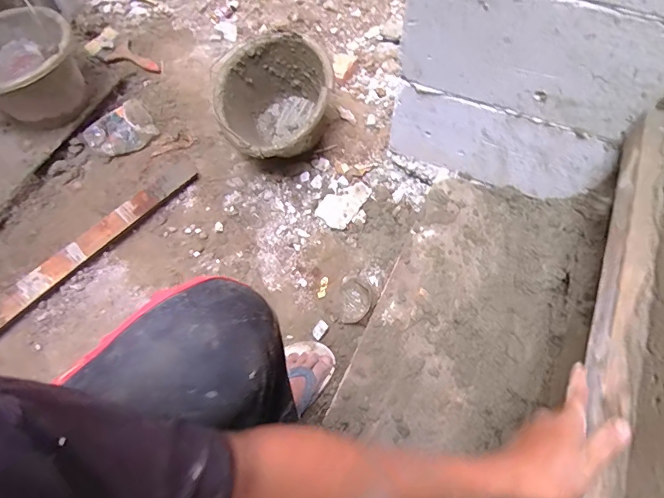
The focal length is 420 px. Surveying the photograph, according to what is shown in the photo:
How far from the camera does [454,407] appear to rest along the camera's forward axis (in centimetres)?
69.7

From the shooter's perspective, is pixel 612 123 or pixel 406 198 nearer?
pixel 612 123

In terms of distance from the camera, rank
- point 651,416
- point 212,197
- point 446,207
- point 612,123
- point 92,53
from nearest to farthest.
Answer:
point 651,416
point 612,123
point 446,207
point 212,197
point 92,53

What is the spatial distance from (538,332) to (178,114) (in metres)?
0.912

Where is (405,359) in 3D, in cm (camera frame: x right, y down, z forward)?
(12.7, 19.2, 72.6)

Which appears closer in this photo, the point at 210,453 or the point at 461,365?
the point at 210,453

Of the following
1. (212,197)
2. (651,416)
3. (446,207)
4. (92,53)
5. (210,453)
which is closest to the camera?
(210,453)

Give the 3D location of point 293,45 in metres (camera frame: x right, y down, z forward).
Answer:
(-0.079, -0.415, 0.853)

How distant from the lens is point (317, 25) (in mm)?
1136

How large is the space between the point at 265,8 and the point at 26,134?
0.692m

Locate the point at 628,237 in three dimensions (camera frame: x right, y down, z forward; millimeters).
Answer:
(356, -14, 503)

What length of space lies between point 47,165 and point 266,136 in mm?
485

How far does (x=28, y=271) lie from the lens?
82.3 centimetres

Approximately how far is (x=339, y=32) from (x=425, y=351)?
0.876m

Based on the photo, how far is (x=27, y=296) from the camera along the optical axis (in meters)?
0.793

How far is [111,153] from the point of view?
0.952 m

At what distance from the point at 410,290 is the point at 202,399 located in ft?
1.745

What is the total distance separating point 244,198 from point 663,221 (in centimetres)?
73.2

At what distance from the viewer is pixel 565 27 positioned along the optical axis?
0.567 m

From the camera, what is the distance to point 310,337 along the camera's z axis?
79.7 cm

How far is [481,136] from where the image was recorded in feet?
2.570

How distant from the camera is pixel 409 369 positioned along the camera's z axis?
2.361ft

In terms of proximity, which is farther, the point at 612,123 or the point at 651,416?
the point at 612,123
